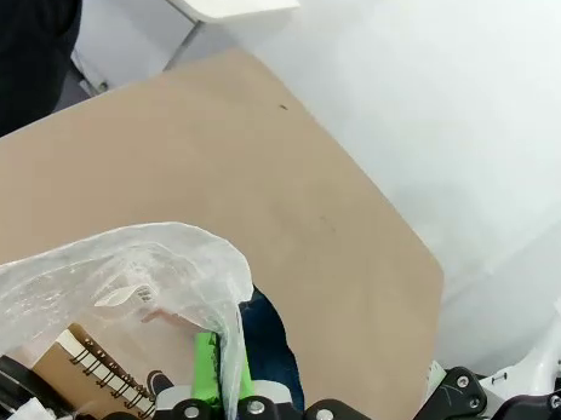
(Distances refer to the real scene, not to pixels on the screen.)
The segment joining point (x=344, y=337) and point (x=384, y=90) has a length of 100.3 cm.
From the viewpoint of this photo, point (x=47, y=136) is 40.4 cm away.
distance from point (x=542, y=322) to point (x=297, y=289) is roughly 139.7 cm
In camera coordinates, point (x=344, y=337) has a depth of 53.2 cm.
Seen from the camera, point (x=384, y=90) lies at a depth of 133.6 cm.
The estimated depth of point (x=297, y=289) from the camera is 52.1 cm.
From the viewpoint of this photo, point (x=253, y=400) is 10.6 cm away.
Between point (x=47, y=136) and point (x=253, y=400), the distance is 39.9 cm.
